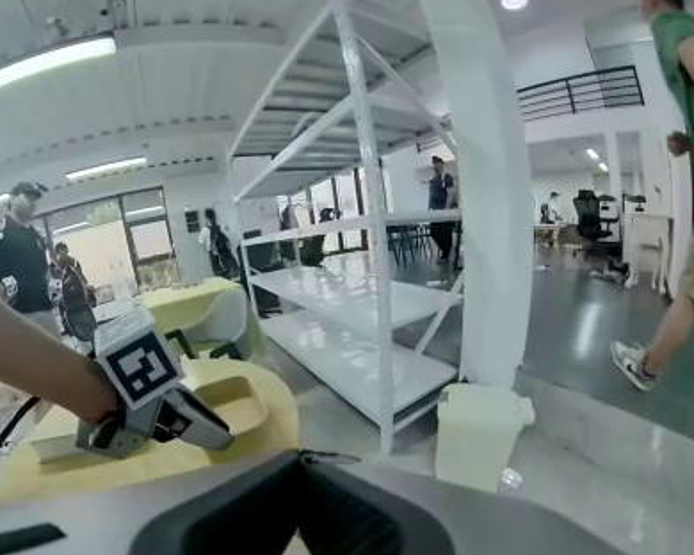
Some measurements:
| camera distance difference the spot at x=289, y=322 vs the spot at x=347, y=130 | 138 cm |
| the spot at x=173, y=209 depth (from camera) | 433 cm |
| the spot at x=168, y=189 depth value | 425 cm |
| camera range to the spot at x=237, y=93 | 289 cm |
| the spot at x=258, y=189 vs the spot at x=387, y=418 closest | the spot at x=387, y=418 |
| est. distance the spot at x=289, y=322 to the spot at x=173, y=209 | 362 cm |
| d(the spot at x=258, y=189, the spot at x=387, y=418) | 191 cm |
